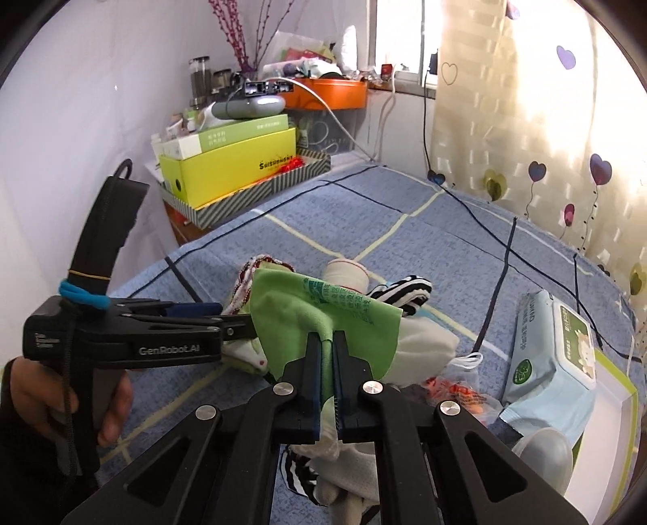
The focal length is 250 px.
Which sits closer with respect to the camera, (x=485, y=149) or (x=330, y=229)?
(x=330, y=229)

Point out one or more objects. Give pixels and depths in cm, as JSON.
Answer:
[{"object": "bright green cloth", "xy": [323, 311], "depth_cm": 13.2}]

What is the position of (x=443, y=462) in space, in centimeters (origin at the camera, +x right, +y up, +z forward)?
(3.3, -5.1, 4.7)

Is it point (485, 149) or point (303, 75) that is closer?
point (485, 149)

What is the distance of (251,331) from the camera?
17.3 centimetres

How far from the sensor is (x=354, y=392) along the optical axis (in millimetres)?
76

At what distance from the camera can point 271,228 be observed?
338 millimetres

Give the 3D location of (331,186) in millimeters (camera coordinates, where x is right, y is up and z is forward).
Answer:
(16, 160, 434)

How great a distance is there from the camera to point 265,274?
15.3cm

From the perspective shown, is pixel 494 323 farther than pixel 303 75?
No

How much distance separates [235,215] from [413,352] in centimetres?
34.3

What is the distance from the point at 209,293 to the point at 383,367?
0.209 meters

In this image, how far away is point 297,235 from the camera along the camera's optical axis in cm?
32.9

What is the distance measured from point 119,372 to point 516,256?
0.500 m

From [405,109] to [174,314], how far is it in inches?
25.58

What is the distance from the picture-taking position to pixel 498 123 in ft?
1.067

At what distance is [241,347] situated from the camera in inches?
6.87

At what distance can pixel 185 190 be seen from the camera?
0.368m
